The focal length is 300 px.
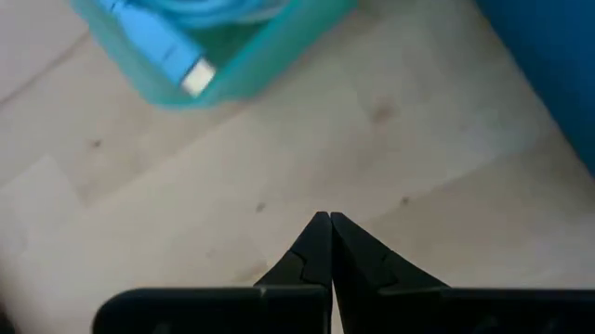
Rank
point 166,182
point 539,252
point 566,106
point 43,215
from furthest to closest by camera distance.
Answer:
point 43,215 > point 166,182 > point 539,252 > point 566,106

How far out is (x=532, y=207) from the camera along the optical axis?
0.160m

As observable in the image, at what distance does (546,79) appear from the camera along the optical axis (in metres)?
0.140

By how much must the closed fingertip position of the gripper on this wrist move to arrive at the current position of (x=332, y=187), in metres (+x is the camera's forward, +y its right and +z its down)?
(0.068, 0.009, -0.008)

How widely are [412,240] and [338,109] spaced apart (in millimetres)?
87

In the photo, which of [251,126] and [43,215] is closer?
[251,126]

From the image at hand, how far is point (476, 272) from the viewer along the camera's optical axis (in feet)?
0.558

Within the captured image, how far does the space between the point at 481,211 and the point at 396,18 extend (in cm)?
11.4

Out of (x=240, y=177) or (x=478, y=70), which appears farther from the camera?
(x=240, y=177)

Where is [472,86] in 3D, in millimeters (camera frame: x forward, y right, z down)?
(156, 90, -44)

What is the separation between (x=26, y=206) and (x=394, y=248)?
0.262m

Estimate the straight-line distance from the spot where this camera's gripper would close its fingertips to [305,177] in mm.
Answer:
72

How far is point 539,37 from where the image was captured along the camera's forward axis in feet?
0.432

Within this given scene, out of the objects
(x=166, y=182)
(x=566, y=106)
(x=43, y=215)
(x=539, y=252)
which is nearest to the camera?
(x=566, y=106)

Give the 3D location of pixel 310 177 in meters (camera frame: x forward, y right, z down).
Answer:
(0.179, 0.006, 0.005)

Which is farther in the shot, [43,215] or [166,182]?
[43,215]

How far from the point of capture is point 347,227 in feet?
0.300

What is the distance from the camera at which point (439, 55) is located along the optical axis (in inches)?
6.17

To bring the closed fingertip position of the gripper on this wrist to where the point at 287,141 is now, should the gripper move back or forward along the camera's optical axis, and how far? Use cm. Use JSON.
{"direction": "forward", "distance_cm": 6.8}

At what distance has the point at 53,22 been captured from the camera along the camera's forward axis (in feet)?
0.633

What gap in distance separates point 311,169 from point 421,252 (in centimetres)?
8.0

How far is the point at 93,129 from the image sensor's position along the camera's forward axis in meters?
0.200

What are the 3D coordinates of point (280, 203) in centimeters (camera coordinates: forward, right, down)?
(18.5, -1.2, 2.1)

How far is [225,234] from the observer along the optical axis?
19.4cm

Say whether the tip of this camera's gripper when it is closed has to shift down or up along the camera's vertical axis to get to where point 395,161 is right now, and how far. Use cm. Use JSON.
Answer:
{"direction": "up", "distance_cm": 2.4}

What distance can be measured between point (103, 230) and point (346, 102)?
188mm

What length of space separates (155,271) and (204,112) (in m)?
0.116
